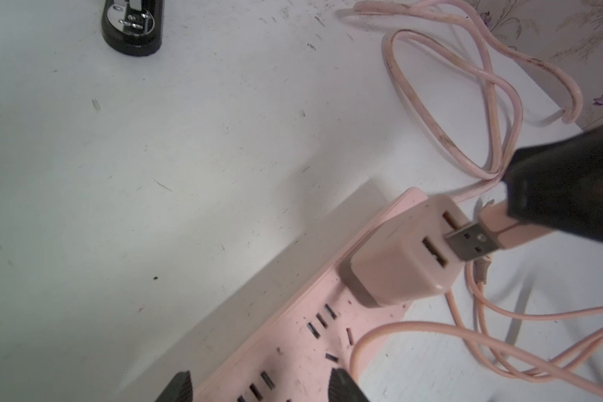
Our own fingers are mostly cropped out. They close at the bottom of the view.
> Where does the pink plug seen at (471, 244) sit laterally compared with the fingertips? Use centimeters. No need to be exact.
8 cm right
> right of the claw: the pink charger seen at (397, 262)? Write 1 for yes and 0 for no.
1
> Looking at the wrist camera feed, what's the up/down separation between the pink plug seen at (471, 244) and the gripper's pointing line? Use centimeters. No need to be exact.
4 cm up
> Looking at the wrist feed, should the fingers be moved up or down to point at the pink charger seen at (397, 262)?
Up
